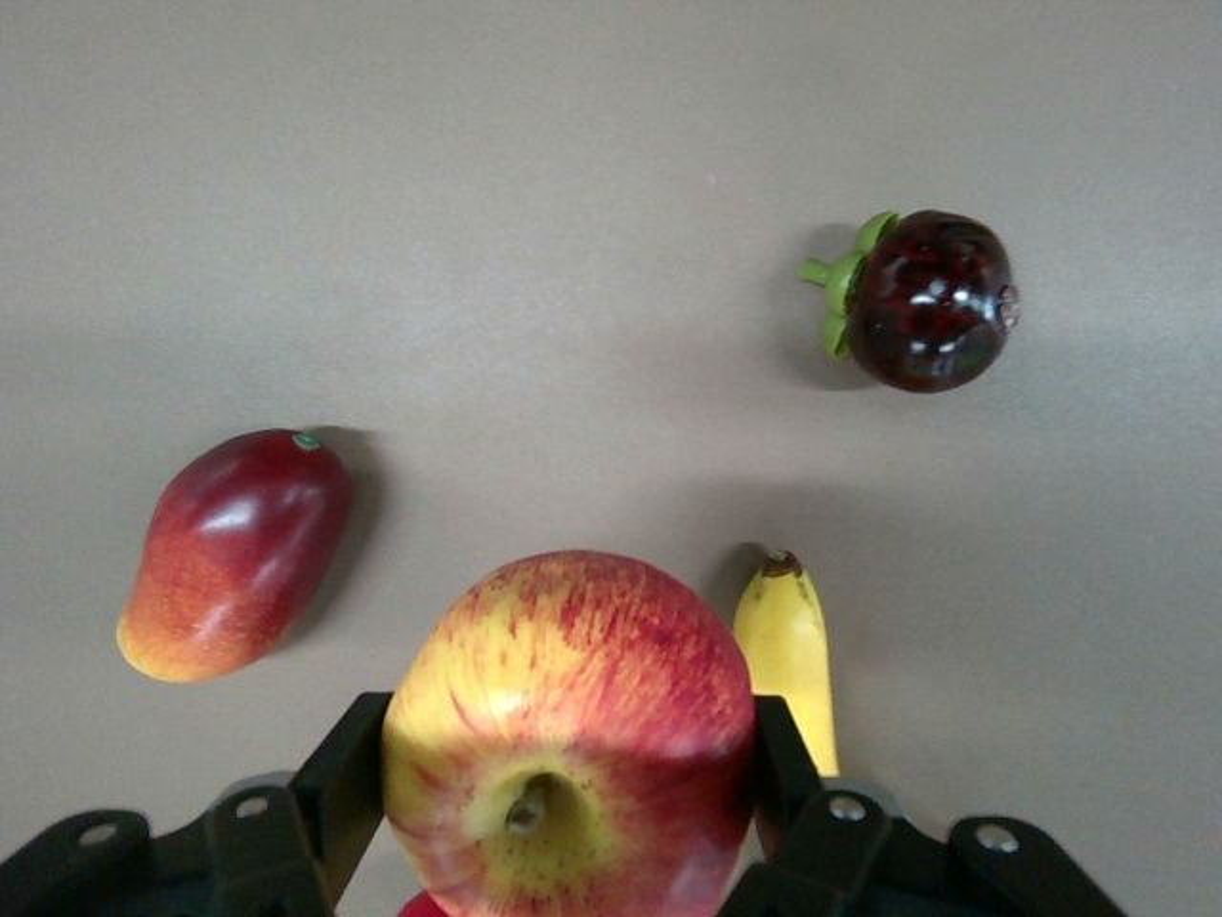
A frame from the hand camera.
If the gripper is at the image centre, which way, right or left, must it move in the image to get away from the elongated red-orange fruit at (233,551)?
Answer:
right
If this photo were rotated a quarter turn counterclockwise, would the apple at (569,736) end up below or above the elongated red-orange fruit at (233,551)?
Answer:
above
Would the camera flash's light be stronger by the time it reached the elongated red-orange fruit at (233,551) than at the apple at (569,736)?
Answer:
no
